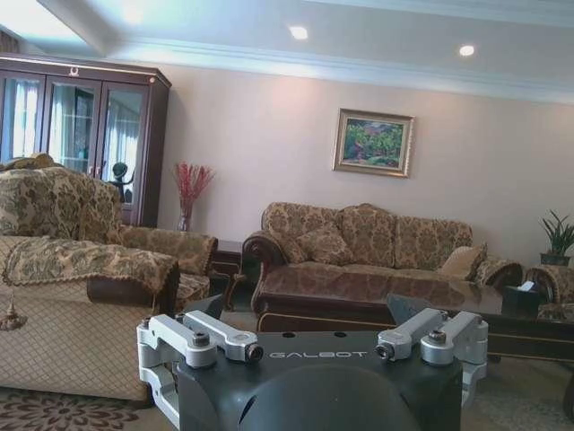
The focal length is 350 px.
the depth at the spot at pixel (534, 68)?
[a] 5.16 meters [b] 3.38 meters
[b]
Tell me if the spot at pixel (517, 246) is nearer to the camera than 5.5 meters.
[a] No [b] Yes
[b]
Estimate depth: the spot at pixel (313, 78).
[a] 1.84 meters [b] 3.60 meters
[b]
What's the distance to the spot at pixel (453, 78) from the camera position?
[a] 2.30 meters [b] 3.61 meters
[b]
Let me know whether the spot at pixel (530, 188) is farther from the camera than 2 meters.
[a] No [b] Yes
[b]
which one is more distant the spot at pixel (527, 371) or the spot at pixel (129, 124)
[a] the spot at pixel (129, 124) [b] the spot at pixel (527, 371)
[a]
